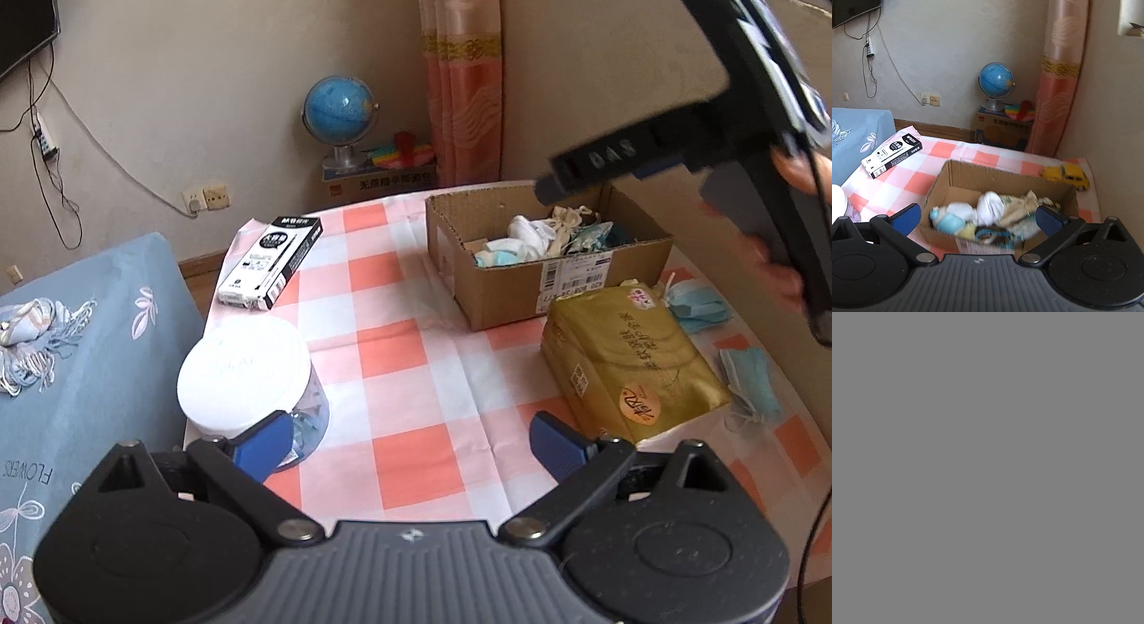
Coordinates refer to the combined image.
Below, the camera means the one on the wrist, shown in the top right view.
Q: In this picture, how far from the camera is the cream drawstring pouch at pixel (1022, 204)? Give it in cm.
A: 29.8 cm
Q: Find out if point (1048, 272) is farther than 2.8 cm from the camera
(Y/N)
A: Y
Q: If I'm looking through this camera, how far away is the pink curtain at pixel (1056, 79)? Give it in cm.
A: 65.2 cm
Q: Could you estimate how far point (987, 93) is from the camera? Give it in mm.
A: 1023 mm
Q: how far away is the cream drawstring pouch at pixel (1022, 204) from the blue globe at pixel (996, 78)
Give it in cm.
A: 81.6 cm
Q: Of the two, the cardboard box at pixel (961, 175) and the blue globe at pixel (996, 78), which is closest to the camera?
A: the cardboard box
